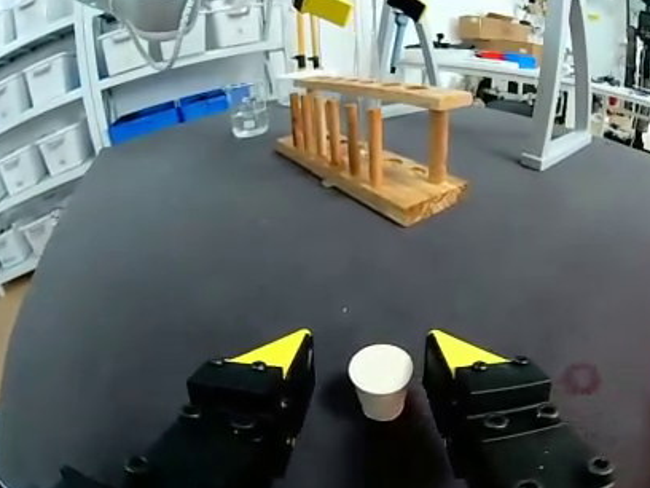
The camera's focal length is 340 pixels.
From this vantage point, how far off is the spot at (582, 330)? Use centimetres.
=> 12.0
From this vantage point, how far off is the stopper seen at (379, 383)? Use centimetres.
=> 10.1
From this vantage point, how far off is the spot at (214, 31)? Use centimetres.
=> 149.8
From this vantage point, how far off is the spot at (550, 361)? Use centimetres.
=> 11.3
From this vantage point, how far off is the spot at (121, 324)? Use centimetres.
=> 17.1
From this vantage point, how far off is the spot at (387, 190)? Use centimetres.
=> 24.5
